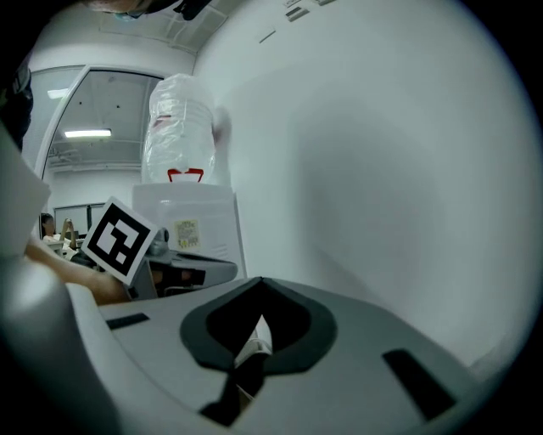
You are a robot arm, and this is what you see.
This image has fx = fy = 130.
Between the spot at pixel (344, 163) and the plastic-wrapped bottle at (181, 127), the one that comes first in depth is the spot at pixel (344, 163).
Out of the spot at pixel (254, 104) and the spot at pixel (160, 279), closest to the camera is the spot at pixel (160, 279).
Between the spot at pixel (160, 279) and the plastic-wrapped bottle at (181, 127), the distance is 40 cm.
Relative to the camera, the spot at pixel (341, 241) is deeper than the spot at pixel (371, 187) by 4 cm.
Measured point to point, the spot at pixel (257, 127) and the spot at pixel (344, 163) are 25 cm apart.
